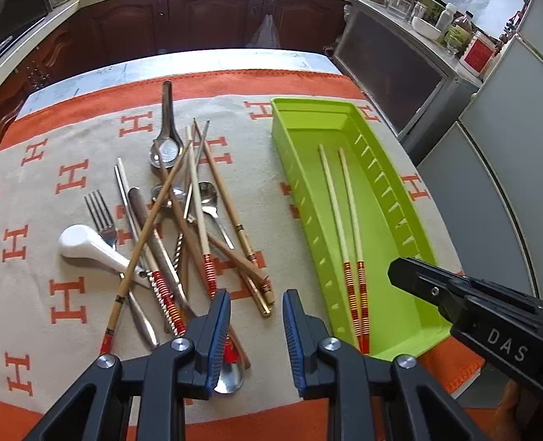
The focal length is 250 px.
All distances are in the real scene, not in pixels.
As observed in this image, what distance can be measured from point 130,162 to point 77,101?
0.207 m

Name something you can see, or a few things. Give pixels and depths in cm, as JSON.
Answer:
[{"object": "green tray", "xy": [403, 237], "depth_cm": 24.8}]

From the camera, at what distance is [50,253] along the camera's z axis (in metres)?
0.185

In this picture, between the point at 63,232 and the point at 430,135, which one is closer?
the point at 63,232

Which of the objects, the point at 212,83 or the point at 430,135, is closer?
the point at 212,83

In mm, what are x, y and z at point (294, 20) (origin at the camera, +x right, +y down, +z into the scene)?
(108, -839, 808)

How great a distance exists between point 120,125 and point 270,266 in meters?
0.267

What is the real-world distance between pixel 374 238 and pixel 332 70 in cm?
37.6

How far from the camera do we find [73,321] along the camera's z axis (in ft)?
0.540

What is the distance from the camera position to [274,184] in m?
0.271

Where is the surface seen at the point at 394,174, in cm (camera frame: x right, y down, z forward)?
(13.7, -5.2, 25.4)

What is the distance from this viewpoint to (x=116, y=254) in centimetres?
19.3

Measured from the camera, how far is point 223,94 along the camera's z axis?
0.332 meters

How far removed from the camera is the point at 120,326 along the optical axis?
0.175 meters

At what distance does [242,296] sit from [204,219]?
7.6 centimetres

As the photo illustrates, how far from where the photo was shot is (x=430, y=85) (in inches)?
21.54

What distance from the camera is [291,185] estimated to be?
0.266 meters

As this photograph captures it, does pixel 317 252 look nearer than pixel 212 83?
Yes
